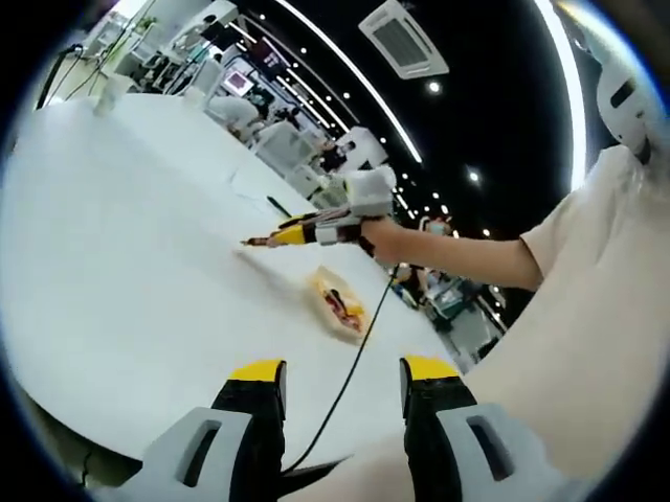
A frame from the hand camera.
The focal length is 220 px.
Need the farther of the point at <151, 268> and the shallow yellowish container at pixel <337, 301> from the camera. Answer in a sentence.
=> The shallow yellowish container at pixel <337, 301> sits farther back.
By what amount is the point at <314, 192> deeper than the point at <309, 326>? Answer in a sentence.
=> The point at <314, 192> sits 2.668 m further back.
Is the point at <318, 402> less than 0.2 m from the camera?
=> no
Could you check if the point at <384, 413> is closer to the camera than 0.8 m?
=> yes
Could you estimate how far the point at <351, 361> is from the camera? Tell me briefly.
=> About 0.409 m from the camera.
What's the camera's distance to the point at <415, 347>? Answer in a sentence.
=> It's roughly 0.853 m from the lens.
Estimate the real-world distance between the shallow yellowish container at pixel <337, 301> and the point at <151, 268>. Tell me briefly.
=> Close to 0.391 m.
